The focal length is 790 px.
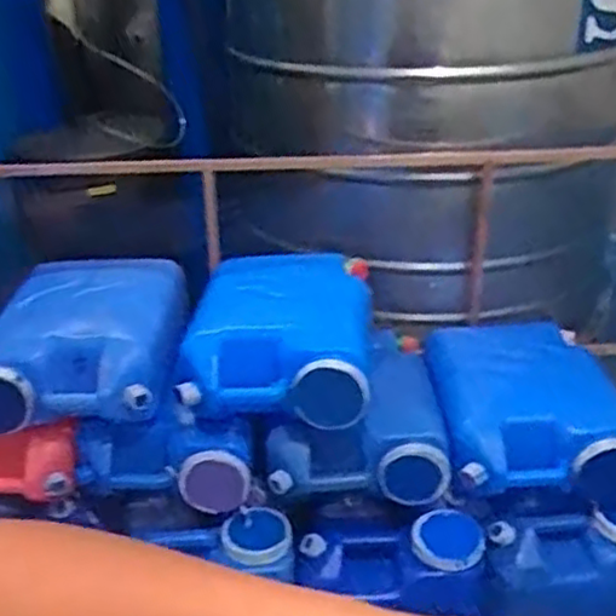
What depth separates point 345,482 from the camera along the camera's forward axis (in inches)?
54.73

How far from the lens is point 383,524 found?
4.693 ft

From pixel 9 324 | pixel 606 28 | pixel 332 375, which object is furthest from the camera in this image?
pixel 606 28

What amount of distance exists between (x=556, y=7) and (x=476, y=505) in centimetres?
95.6

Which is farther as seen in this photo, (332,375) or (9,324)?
(9,324)

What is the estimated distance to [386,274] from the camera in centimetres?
171.8

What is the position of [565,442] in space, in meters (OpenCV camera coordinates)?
(0.451, 0.235, 1.402)

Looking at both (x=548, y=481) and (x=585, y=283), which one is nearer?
(x=548, y=481)

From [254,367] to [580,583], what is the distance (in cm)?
68.7

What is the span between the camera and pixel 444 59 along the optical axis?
1620mm

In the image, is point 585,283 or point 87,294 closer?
point 87,294

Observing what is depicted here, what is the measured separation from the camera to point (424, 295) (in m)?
1.77

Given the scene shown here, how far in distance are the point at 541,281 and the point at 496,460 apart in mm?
591

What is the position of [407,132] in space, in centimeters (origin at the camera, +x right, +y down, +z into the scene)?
(21.5, -38.2, 174.2)

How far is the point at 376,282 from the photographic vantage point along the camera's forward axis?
171.7 centimetres

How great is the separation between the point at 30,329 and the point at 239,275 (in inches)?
15.30

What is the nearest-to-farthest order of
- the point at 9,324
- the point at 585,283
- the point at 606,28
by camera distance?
the point at 9,324, the point at 606,28, the point at 585,283

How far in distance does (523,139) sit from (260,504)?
100.8 centimetres

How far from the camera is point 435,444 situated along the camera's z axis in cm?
139.8

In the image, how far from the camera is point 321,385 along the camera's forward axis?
129.9cm

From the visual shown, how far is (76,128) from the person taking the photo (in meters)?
2.26

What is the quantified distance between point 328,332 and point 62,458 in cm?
52.7

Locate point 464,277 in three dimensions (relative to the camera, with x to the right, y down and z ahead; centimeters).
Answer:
(34.2, -6.6, 175.7)
